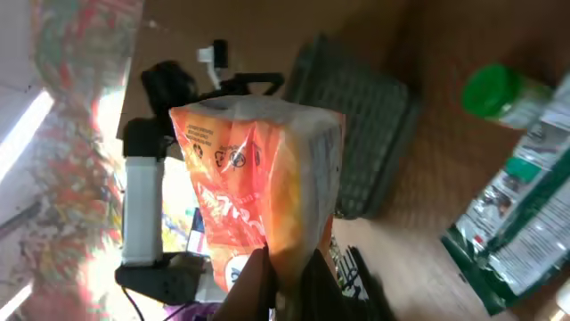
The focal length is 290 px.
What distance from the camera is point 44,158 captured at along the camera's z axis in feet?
8.927

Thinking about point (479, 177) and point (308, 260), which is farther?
point (479, 177)

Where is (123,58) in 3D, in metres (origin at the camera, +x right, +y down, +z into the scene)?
(-1.417, -0.899, 2.555)

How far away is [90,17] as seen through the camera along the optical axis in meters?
2.481

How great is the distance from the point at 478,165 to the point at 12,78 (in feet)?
11.435

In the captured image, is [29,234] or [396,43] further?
[29,234]

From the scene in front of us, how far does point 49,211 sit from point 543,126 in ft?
12.023

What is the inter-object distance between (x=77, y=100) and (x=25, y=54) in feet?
1.797

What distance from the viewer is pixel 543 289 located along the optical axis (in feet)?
1.055

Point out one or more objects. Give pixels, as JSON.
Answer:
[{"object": "packet", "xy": [258, 178]}]

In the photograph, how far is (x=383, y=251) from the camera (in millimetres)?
629

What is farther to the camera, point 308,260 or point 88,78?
point 88,78

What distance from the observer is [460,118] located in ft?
1.736

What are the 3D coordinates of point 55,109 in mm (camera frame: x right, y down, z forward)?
(-2087, -462, 2633)

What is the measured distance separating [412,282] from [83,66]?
120.60 inches

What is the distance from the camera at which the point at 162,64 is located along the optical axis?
0.491 metres

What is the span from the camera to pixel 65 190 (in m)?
2.795

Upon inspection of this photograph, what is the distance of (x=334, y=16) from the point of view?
3.000 ft
